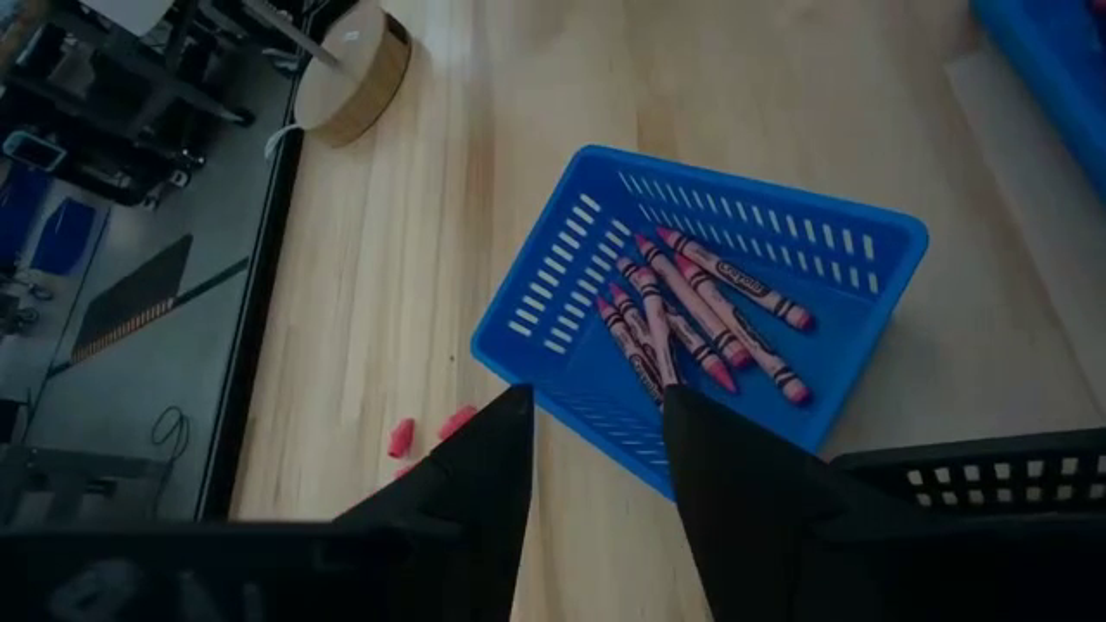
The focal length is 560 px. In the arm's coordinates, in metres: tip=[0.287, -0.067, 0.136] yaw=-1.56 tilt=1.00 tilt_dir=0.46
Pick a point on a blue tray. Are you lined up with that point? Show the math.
Blue tray: pixel (832, 249)
Going straight down, the gripper lands at: (791, 516)
Error right in the picture ≈ 0.041 m
Error up in the picture ≈ 0.085 m
Picture right, in the arm's axes = (cos(yaw), sin(yaw)) = (cos(-1.56), sin(-1.56)) = (0.011, -1.000)
Picture up, in the arm's axes = (-sin(yaw), cos(yaw)) = (1.000, 0.011)
Move = error right × picture right + error up × picture up = 0.041 × (0.011, -1.000) + 0.085 × (1.000, 0.011) = (0.085, -0.040) m
Goal = tip + move = (0.287, -0.067) + (0.085, -0.040) = (0.372, -0.107) m
Distance to move = √(0.085² + (-0.040)²) = 0.094 m
Lined up (within 0.02 m)? 0.094 ≥ 0.02, so no
